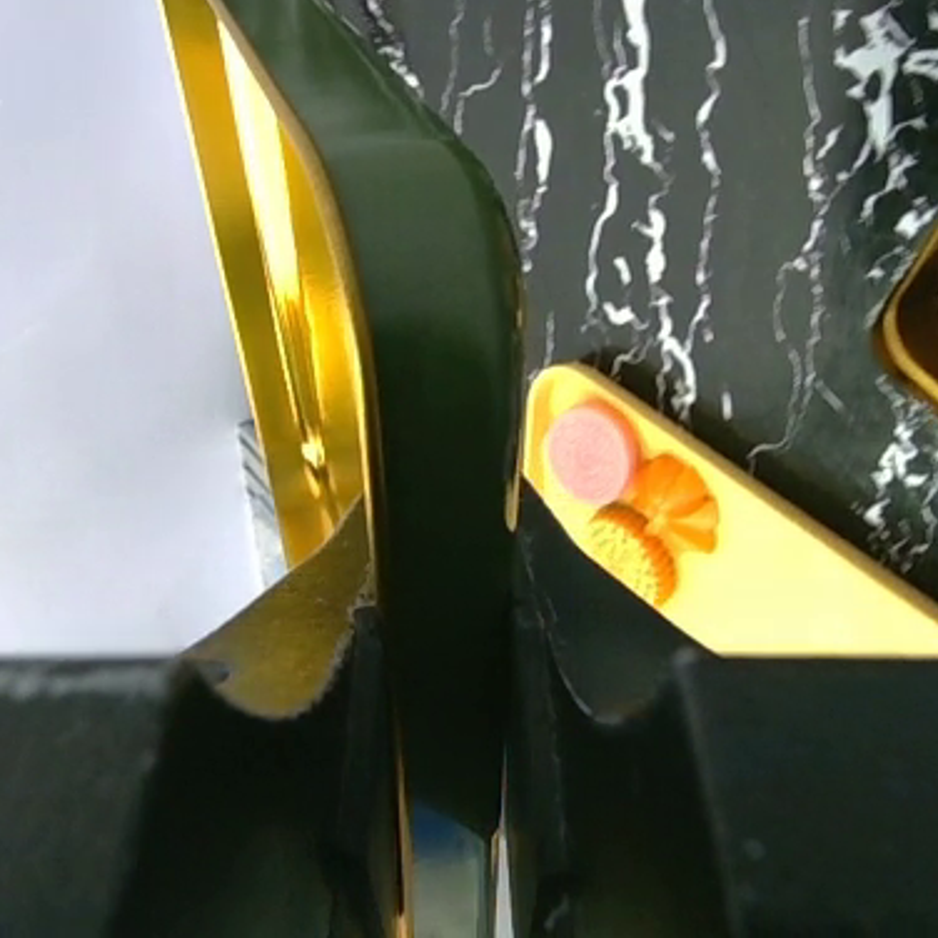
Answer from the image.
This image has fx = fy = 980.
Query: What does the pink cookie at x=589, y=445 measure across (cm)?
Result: 4.2 cm
